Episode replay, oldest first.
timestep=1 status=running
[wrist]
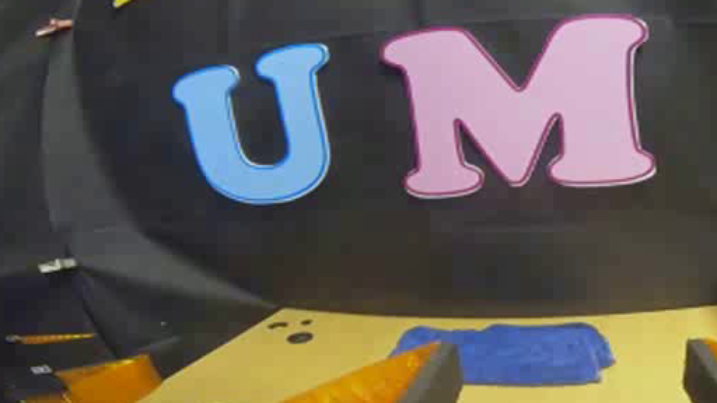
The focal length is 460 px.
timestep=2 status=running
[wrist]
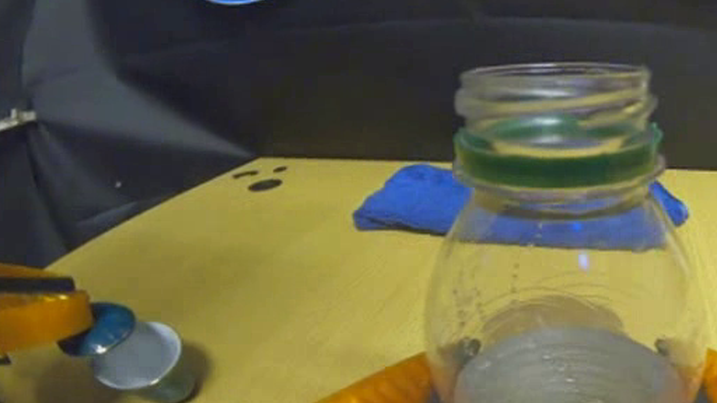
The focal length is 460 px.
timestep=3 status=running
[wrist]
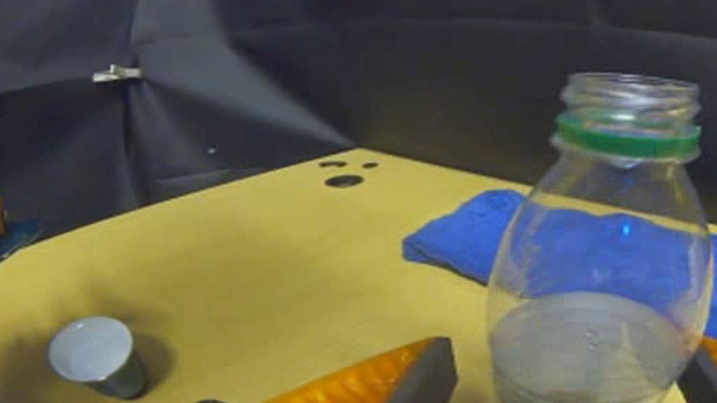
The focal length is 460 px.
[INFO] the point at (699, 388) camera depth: 93 millimeters
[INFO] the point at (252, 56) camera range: 882 millimeters
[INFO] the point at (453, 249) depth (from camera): 385 millimeters
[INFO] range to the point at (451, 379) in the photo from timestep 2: 93 millimeters
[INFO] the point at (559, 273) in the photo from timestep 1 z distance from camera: 707 millimeters
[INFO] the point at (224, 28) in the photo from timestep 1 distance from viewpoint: 819 millimeters
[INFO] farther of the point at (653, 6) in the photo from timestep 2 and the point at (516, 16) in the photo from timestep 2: The point at (516, 16) in the photo from timestep 2
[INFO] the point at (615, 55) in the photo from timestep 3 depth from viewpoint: 440 millimeters
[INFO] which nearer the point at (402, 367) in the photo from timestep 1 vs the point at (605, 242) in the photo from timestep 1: The point at (402, 367) in the photo from timestep 1
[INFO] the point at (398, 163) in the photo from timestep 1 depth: 758 millimeters
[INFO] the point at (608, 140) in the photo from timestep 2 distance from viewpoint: 67 millimeters
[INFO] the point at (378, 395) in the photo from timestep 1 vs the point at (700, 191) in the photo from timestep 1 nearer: The point at (378, 395) in the photo from timestep 1
